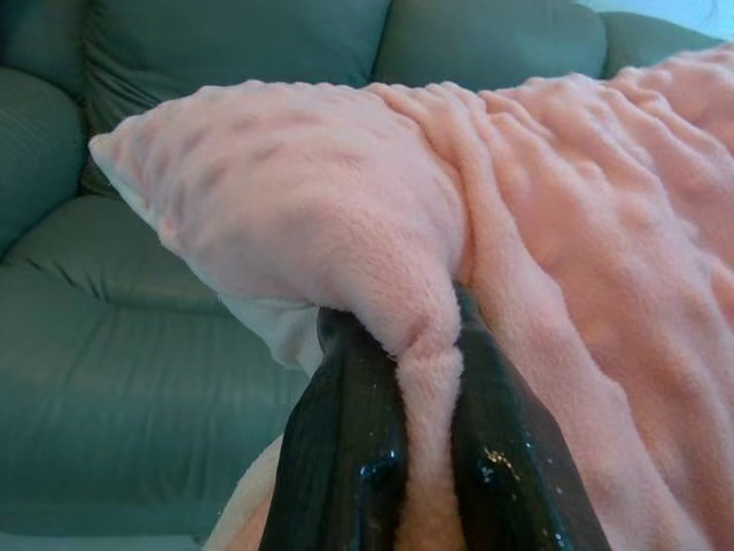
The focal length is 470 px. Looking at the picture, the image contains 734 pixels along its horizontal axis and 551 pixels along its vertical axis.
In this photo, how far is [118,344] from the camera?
574 millimetres

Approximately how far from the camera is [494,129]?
0.142 m

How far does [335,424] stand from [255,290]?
0.053m

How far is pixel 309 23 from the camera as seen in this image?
0.862m

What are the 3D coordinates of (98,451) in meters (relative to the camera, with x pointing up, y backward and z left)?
(-0.199, -0.523, 0.312)

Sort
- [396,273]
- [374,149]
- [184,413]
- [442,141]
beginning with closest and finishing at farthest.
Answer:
1. [396,273]
2. [374,149]
3. [442,141]
4. [184,413]

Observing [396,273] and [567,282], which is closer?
[396,273]

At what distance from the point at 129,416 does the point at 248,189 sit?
0.536 metres

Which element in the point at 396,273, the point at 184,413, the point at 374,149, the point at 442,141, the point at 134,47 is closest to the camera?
the point at 396,273

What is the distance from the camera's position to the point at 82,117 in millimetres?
885

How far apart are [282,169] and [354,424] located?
56 mm

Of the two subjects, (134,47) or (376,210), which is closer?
(376,210)

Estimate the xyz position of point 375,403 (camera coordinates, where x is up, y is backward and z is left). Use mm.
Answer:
(-17, -63, 0)

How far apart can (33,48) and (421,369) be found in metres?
1.107

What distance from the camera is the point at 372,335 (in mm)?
70

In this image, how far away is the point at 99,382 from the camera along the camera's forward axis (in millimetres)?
535

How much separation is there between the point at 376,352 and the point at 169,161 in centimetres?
10.4

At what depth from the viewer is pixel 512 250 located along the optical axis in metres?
0.110

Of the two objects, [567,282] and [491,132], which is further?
[491,132]

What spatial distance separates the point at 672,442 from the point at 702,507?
1.2cm

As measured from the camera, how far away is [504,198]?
124mm

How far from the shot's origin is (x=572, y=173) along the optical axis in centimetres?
12.8

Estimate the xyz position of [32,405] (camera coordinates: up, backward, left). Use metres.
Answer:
(-0.141, -0.504, 0.372)
